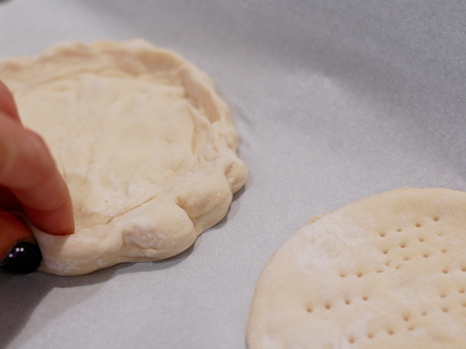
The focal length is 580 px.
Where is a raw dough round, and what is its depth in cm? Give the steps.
Position in the image: (128, 148)
Endpoints: (66, 44), (186, 247)
Apparent span = √((186 − 66)² + (247 − 44)²) = 236 px
Actual span ≈ 8.5 cm
Depth = focal length × actual span ÷ apparent span = 580 × 8.5 ÷ 236 = 20.9 cm
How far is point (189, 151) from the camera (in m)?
0.21
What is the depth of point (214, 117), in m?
0.22
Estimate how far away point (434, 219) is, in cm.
18.2
